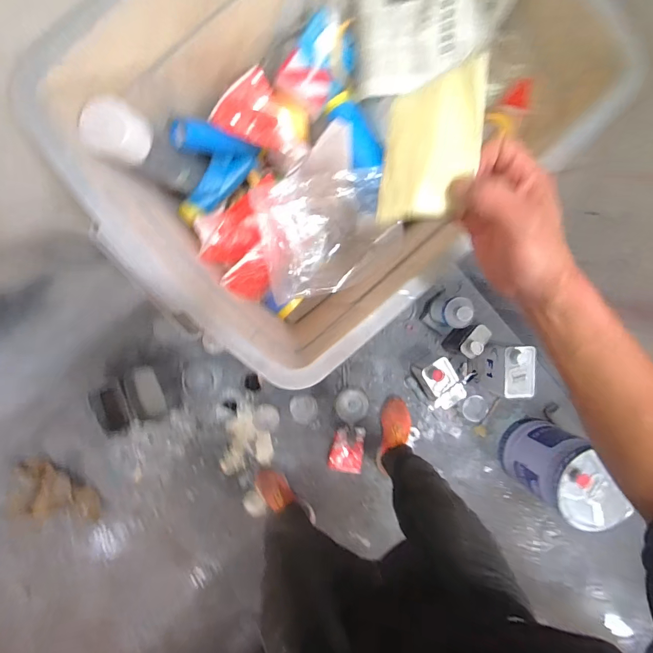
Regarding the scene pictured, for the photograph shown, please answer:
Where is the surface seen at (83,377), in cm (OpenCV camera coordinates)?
(-85.0, 17.9, 133.5)

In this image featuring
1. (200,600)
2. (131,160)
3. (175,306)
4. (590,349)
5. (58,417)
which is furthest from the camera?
(200,600)

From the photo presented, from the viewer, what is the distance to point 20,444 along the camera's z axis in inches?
60.63

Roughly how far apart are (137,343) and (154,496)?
0.608m

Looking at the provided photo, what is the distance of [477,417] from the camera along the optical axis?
1392 millimetres

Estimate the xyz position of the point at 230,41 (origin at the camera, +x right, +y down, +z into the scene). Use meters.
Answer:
(-0.136, -0.404, 0.540)

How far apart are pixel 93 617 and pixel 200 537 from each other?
20.62 inches

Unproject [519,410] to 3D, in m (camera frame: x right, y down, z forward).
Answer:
(0.779, 0.341, 1.537)

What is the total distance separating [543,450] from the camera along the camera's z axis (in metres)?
1.321

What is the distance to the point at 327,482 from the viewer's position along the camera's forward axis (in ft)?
4.873

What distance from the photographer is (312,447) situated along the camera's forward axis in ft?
4.771

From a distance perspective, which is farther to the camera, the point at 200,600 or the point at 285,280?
the point at 200,600

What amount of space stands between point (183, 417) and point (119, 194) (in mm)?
1129

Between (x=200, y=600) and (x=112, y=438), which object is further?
(x=200, y=600)

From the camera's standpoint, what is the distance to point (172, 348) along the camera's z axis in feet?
4.508

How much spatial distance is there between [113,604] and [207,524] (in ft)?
1.646

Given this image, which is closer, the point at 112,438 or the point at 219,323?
the point at 219,323

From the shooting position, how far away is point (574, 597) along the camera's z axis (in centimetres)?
154.4

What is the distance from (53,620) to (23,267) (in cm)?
156.5

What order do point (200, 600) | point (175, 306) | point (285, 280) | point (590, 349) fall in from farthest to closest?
point (200, 600) > point (285, 280) > point (175, 306) > point (590, 349)

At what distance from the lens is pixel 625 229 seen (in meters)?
0.767

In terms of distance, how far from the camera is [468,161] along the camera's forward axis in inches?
11.83

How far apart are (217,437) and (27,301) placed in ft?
2.698
